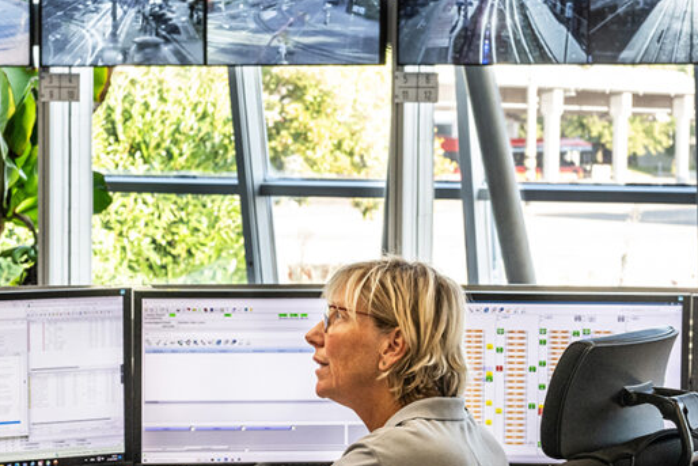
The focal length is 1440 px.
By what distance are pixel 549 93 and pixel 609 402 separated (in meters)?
4.32

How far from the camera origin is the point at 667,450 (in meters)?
2.85

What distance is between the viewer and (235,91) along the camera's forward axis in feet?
22.0

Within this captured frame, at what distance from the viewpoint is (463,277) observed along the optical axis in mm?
6683

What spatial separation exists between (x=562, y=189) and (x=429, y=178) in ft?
8.42

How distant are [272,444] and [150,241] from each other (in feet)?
13.2

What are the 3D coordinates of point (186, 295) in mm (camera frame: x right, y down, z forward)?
(-350, 135, 3084)

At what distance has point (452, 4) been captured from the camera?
152 inches

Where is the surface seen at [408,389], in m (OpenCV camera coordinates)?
(0.09, 0.25, 2.26)

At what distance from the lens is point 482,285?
10.5 ft

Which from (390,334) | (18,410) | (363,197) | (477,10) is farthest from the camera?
(363,197)

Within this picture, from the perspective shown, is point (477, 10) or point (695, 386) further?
point (477, 10)

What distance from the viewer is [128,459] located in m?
3.10

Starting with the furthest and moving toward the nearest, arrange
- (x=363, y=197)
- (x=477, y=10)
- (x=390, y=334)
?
(x=363, y=197), (x=477, y=10), (x=390, y=334)

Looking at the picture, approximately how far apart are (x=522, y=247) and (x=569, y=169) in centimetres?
144

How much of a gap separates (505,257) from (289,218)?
1.69 meters

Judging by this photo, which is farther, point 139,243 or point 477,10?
point 139,243

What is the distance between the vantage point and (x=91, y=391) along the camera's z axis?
3.05m

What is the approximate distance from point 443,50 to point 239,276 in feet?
10.8

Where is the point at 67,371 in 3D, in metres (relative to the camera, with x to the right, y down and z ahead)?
(-0.60, 0.29, 3.03)

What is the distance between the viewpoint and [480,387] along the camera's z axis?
10.3 ft

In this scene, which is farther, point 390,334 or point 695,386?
point 695,386

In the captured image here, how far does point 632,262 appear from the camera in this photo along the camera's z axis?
7054 millimetres
